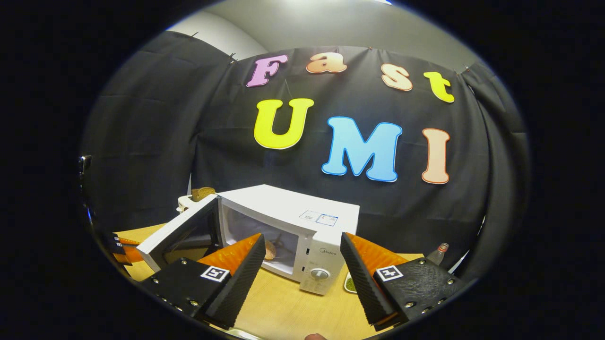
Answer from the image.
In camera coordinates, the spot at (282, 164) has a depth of 76 cm.
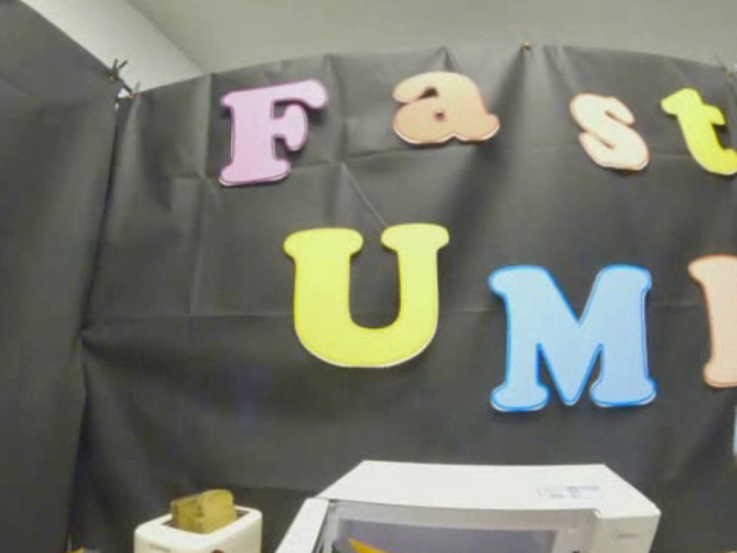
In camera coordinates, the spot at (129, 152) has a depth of 124 cm.
